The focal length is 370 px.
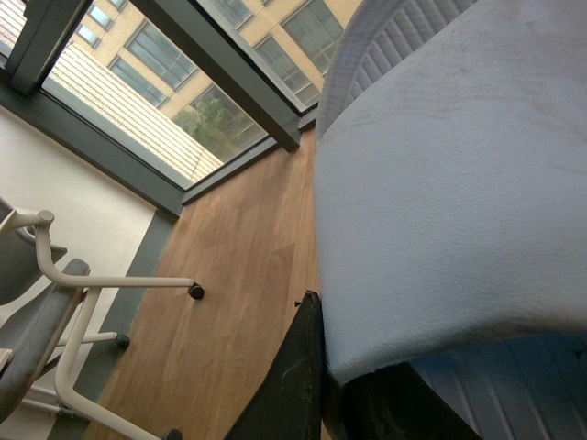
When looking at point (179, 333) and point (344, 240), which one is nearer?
point (344, 240)

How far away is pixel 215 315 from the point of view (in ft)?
3.638

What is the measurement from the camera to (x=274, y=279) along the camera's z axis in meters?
1.003

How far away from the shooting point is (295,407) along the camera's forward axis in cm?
6.0

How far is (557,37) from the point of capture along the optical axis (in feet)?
0.253

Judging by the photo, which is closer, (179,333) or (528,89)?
(528,89)

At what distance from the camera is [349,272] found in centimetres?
7.6

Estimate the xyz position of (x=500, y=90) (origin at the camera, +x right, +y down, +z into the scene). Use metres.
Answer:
(0.041, -0.027, 0.072)

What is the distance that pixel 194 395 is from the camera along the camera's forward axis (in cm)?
96.4

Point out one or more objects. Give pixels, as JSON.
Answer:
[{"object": "white-framed wheeled chair", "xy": [110, 280]}]

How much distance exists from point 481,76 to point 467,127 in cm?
1.4

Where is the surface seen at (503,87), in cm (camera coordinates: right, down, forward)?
(4.2, -2.7, 7.2)

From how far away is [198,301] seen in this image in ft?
4.048

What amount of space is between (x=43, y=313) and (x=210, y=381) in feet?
1.395

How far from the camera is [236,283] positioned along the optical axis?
1.126 metres

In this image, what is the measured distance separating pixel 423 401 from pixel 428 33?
5.06 inches

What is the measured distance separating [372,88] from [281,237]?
100.0 centimetres
